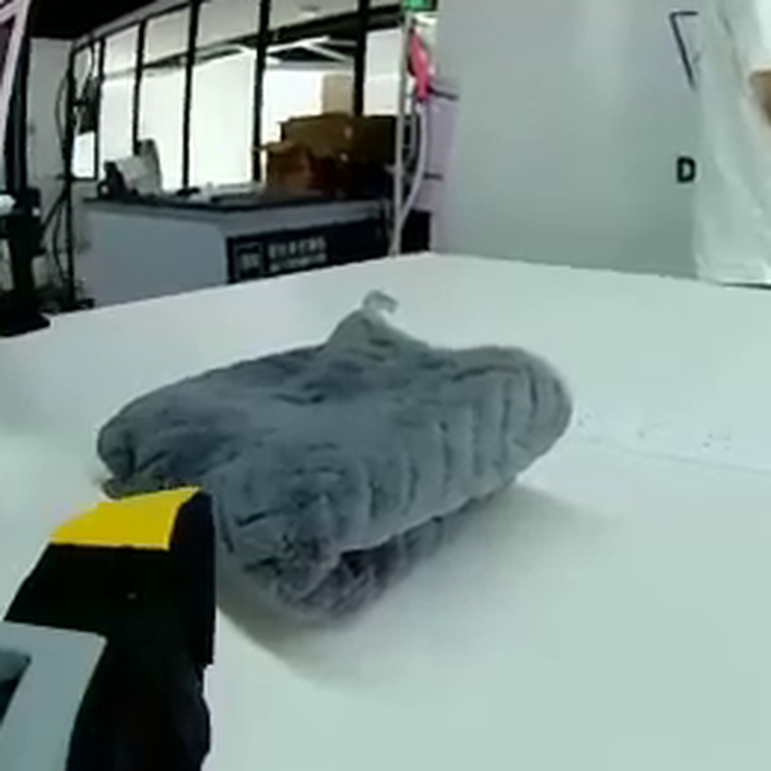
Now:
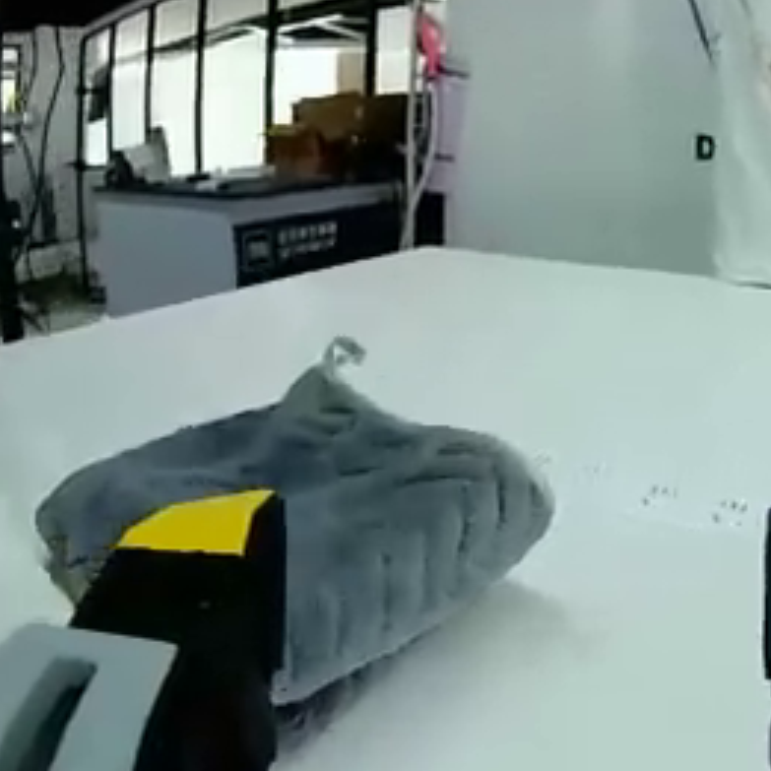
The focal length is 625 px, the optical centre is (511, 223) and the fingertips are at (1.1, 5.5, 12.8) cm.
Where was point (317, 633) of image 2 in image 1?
[392, 481]
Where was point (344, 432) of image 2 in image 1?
[387, 359]
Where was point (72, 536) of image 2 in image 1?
[142, 444]
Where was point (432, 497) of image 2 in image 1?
[477, 386]
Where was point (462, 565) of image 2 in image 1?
[504, 440]
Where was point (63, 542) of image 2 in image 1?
[130, 453]
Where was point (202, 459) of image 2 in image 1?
[265, 381]
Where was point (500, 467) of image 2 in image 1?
[531, 366]
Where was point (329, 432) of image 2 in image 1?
[374, 359]
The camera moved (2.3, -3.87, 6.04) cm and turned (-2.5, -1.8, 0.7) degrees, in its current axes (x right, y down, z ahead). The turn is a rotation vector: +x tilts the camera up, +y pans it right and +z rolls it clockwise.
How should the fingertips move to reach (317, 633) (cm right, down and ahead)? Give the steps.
In image 1: (392, 481)
Lens distortion: too large to triangulate
Depth ≈ 14.8 cm
Right of the camera ≈ -5.7 cm
Down from the camera ≈ 12.1 cm
From the fingertips = (right, down, depth) - fingertips = (-5.7, 12.1, 14.8) - (1.1, 5.5, 12.8) = (-6.8, 6.6, 2.0) cm
Would the fingertips close on that exact spot? no
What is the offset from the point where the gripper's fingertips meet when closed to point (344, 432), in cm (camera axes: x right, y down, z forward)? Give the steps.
In image 1: (387, 359)
Lens distortion: too large to triangulate
Depth ≈ 27.3 cm
Right of the camera ≈ -7.8 cm
Down from the camera ≈ 9.8 cm
From the fingertips = (right, down, depth) - fingertips = (-7.8, 9.8, 27.3) - (1.1, 5.5, 12.8) = (-8.9, 4.3, 14.5) cm
Would the fingertips close on that exact spot? no
